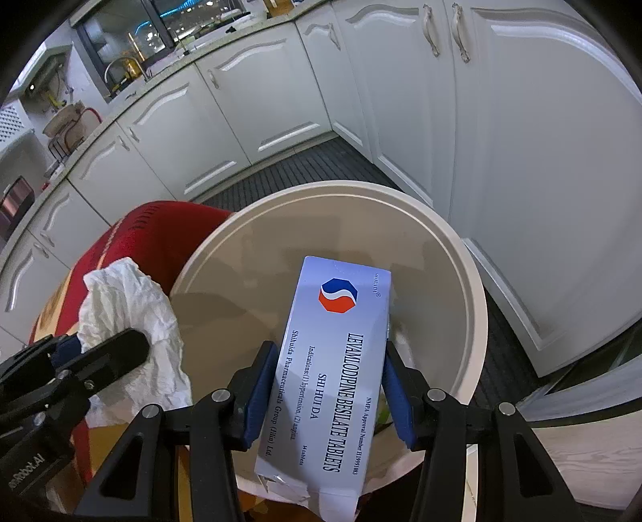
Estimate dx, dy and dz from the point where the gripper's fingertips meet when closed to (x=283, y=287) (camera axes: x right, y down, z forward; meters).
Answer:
(-0.054, -0.034, 0.201)

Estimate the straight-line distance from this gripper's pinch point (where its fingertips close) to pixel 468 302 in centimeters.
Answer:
9.8

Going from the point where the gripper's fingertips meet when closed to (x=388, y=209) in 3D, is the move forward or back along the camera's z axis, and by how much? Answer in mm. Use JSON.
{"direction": "forward", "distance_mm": 80}

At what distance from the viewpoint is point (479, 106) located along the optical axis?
256 mm

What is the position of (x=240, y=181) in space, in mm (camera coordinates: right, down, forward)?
(-443, -562, 1201)

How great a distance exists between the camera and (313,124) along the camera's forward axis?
3.536 feet

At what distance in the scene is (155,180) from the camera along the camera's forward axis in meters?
0.995

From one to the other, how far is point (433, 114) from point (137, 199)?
1414mm

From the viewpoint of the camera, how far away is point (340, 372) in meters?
0.098

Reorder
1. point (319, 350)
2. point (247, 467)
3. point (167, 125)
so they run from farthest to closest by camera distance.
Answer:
point (167, 125) > point (247, 467) > point (319, 350)

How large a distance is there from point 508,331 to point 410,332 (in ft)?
1.167

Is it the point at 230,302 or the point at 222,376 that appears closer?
the point at 222,376

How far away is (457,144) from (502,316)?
421mm

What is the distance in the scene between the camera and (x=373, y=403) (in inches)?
3.61

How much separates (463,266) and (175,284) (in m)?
0.252

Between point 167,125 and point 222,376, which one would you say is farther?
point 167,125

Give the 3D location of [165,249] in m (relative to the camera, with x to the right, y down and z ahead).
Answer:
(-0.158, -0.036, 0.211)

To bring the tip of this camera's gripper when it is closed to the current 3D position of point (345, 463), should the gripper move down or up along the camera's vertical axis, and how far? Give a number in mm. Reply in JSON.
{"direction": "down", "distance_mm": 33}

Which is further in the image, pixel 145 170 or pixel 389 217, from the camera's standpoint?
pixel 145 170

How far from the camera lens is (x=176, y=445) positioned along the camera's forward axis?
63 millimetres

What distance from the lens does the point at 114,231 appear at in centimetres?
20.7

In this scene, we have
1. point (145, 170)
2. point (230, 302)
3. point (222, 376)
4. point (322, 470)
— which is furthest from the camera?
point (145, 170)

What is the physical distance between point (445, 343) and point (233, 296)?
0.232 m

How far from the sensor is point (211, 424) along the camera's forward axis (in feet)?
0.205

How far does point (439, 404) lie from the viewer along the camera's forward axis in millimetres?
70

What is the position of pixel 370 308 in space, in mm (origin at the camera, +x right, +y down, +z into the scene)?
(22, 11, 113)

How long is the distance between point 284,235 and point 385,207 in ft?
0.388
